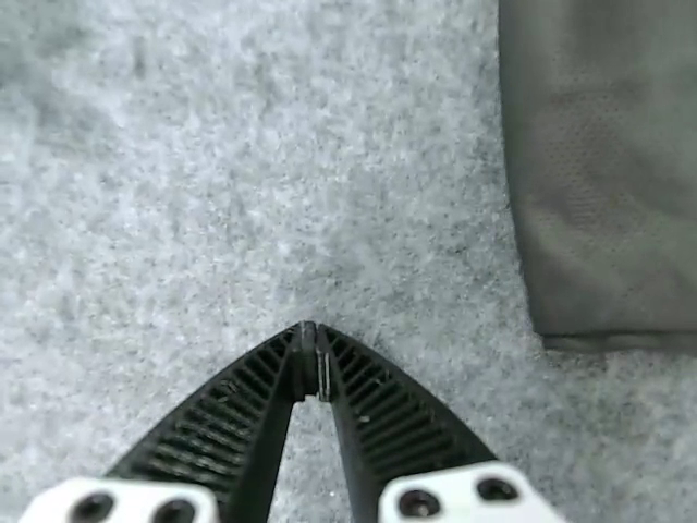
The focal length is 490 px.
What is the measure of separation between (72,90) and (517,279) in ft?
0.418

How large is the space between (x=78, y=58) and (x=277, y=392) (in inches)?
3.85

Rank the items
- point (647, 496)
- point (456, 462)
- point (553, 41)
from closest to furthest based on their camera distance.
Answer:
point (456, 462)
point (553, 41)
point (647, 496)

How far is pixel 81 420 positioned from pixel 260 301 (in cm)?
6.2

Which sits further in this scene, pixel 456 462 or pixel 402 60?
pixel 402 60

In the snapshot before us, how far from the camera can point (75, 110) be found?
0.128m

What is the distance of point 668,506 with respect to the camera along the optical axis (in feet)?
0.478

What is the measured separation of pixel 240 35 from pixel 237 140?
0.084 ft

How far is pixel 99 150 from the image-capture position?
130 millimetres

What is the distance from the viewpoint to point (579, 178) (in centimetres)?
12.7

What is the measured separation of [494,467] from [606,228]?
7.9cm

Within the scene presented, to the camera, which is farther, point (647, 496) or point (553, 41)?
point (647, 496)

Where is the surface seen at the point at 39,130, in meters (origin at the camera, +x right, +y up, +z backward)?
(-0.077, 0.033, -0.129)

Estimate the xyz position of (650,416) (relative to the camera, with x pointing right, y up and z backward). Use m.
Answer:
(0.090, -0.046, -0.141)

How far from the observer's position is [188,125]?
129mm

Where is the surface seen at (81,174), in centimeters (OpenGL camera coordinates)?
(-6.7, 2.1, -13.1)

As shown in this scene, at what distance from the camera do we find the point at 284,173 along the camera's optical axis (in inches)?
5.13

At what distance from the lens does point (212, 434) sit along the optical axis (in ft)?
0.290

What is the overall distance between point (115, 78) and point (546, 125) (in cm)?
11.0

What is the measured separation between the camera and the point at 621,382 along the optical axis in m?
0.138

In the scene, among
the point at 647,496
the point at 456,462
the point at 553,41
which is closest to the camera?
the point at 456,462

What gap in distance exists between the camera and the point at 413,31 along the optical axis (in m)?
0.125
